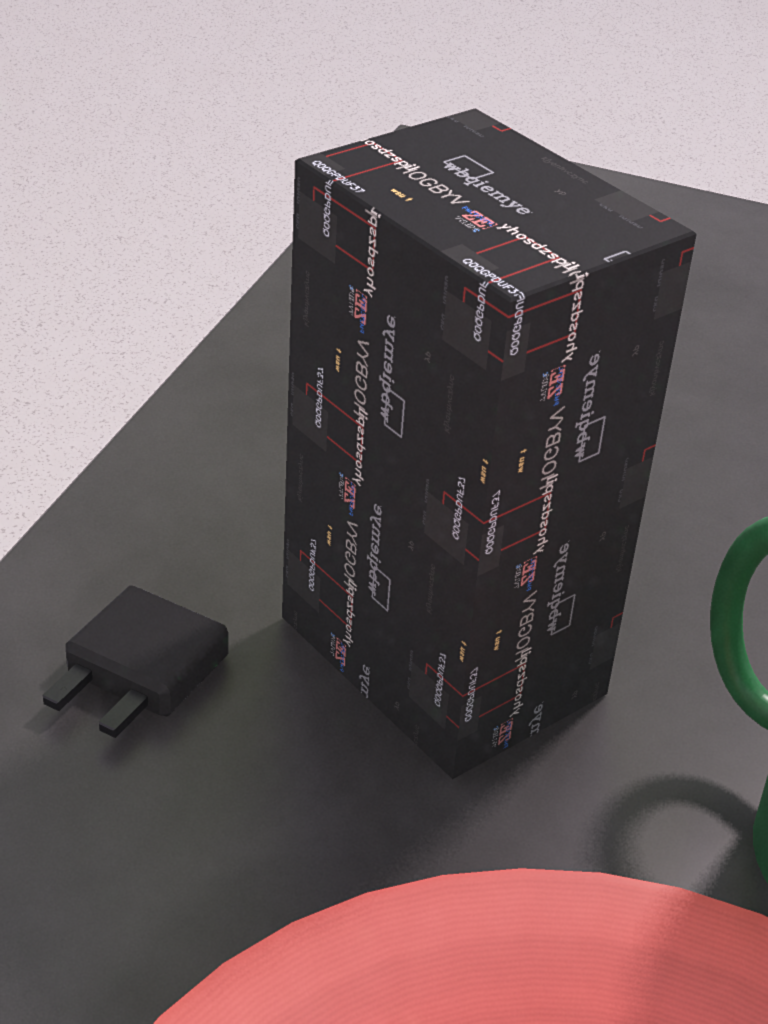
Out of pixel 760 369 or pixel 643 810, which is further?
pixel 760 369

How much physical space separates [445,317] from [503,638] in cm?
10.8

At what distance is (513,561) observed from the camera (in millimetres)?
480

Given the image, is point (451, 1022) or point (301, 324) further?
point (301, 324)

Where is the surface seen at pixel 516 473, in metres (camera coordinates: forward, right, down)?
(0.458, 0.036, -0.011)

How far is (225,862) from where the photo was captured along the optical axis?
0.493 metres

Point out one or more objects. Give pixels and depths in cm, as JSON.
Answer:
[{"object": "plug", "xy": [140, 657], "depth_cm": 53.8}]

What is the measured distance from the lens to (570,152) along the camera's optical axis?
277.2 cm

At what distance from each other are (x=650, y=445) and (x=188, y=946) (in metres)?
0.197

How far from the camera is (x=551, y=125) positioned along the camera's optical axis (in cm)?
285.2

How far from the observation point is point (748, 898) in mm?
493

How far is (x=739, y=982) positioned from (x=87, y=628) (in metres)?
0.234

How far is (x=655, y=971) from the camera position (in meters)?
0.454

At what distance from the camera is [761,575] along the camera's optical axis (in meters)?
0.614

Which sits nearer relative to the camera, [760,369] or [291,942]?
[291,942]

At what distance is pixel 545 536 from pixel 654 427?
0.046 metres

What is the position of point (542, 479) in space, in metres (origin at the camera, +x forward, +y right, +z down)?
(0.468, 0.044, -0.009)

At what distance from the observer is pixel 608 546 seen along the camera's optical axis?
509 millimetres
